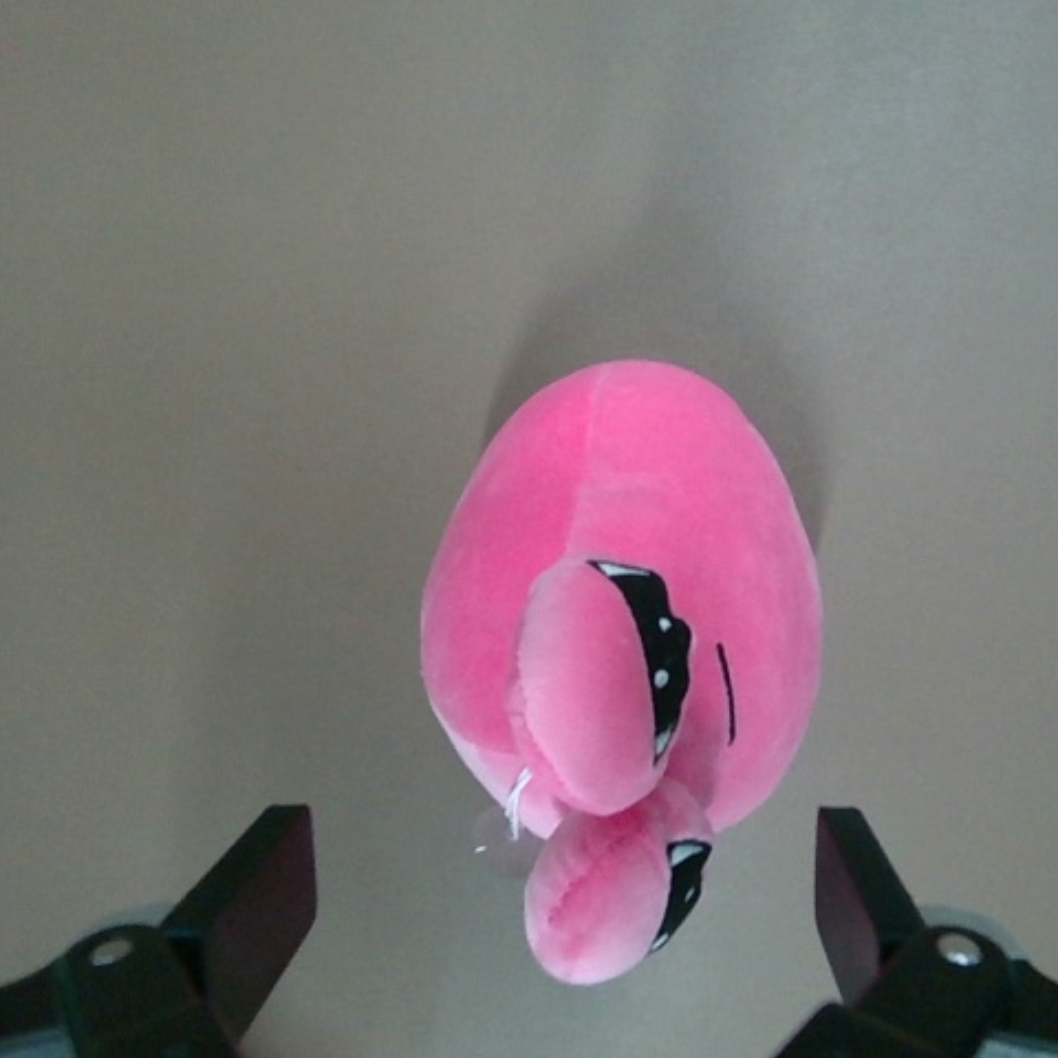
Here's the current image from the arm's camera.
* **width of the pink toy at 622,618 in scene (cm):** 13.1
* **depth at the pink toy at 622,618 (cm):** 20.0
